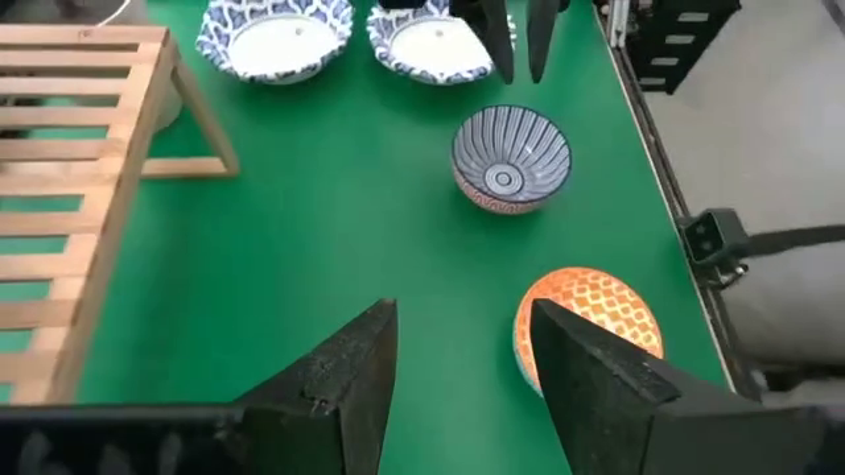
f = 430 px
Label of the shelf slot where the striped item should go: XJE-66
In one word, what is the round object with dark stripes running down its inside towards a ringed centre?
Bowl
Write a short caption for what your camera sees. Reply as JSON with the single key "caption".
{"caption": "Patterned bowls and a slatted wooden rack on a green surface, seen past dark gripper fingers"}
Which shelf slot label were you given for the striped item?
The shelf slot label for the striped item is XJE-66.
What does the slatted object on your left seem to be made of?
It seems to be made of light-coloured wood.
Would a 9 centimeters slot accommodate the grey-blue bowl at pixel [511, 158] widthwise? Reply YES or NO.
NO
